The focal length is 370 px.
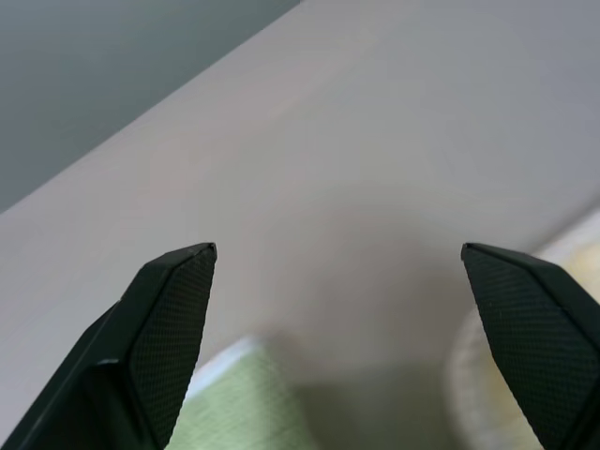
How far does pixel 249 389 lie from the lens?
0.178 meters

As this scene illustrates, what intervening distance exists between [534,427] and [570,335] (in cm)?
2.3

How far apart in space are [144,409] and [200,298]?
3.1 centimetres

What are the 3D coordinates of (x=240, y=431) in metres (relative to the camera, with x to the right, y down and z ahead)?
(-0.027, 0.092, 0.164)

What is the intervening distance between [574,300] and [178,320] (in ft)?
0.249

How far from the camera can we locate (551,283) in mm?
71

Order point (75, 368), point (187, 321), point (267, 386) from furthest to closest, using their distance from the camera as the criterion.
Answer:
point (267, 386)
point (187, 321)
point (75, 368)

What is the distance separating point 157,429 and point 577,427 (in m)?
0.073

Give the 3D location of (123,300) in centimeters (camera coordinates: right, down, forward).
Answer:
(-3.2, 1.4, 6.7)

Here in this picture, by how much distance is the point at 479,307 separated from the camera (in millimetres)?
97

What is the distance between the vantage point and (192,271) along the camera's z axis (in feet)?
0.277

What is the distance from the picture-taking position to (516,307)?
7.8 cm

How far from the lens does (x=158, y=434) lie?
0.066 metres

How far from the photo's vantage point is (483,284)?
94 millimetres

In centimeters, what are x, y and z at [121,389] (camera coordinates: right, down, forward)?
(-2.9, 2.6, 5.9)

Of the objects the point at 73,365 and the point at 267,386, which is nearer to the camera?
the point at 73,365

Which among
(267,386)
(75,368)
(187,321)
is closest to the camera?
(75,368)

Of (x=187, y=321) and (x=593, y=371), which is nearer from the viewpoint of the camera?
(x=593, y=371)

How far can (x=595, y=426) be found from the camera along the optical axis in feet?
0.196

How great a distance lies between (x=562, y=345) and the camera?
6.5 cm

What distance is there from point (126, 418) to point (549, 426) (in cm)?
7.6

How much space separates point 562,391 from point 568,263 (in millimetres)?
128
